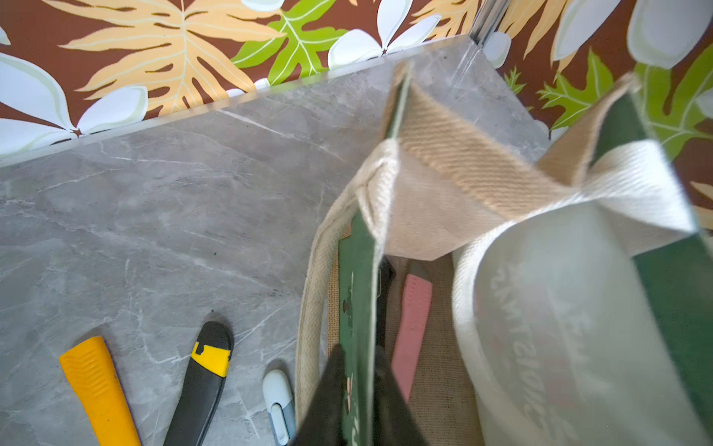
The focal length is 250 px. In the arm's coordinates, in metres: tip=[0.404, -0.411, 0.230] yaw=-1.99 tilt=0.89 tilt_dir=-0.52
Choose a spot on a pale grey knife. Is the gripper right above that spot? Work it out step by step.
Pale grey knife: pixel (277, 401)
Spot straight below the gripper: (354, 361)
Gap right in the picture ≈ -0.054 m
Gap up in the picture ≈ -0.047 m
Picture right, in the arm's axes = (cos(yaw), sin(yaw)) = (cos(-1.99), sin(-1.99)) = (-0.407, -0.913)
Picture up, in the arm's axes = (-sin(yaw), cos(yaw)) = (0.913, -0.407)
Move = gap right * picture right + gap up * picture up = -0.054 * (-0.407, -0.913) + (-0.047) * (0.913, -0.407) = (-0.021, 0.068) m
Goal = tip + move = (0.404, -0.411) + (-0.021, 0.068) = (0.383, -0.343) m
Length of the move = sqrt((-0.021)^2 + 0.068^2) = 0.071 m
Lined up (within 0.02 m)? 0.071 >= 0.02, so no
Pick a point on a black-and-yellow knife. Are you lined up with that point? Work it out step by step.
Black-and-yellow knife: pixel (204, 382)
Spot straight below the gripper: (354, 361)
Gap right in the picture ≈ -0.128 m
Gap up in the picture ≈ -0.030 m
Picture right, in the arm's axes = (cos(yaw), sin(yaw)) = (cos(-1.99), sin(-1.99)) = (-0.407, -0.913)
Picture up, in the arm's axes = (-sin(yaw), cos(yaw)) = (0.913, -0.407)
Move = gap right * picture right + gap up * picture up = -0.128 * (-0.407, -0.913) + (-0.030) * (0.913, -0.407) = (0.025, 0.129) m
Goal = tip + move = (0.404, -0.411) + (0.025, 0.129) = (0.429, -0.282) m
Length of the move = sqrt(0.025^2 + 0.129^2) = 0.131 m
Lined up (within 0.02 m)? 0.131 >= 0.02, so no
